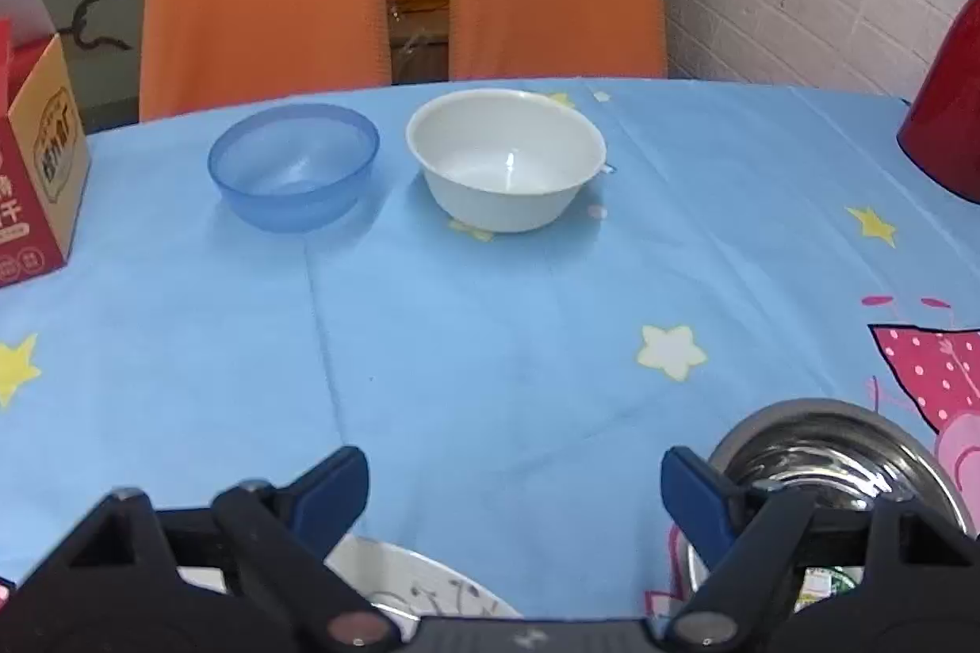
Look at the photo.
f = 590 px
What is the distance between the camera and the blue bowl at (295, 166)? In camera coordinates, the blue bowl at (295, 166) has a depth of 36.1 cm.
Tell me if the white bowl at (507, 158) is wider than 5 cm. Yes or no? Yes
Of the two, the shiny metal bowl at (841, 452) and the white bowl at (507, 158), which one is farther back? Of the shiny metal bowl at (841, 452) and the white bowl at (507, 158), the camera is farther from the white bowl.
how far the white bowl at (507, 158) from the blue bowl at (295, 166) The straight-line distance between the white bowl at (507, 158) and the blue bowl at (295, 166) is 14.2 cm.
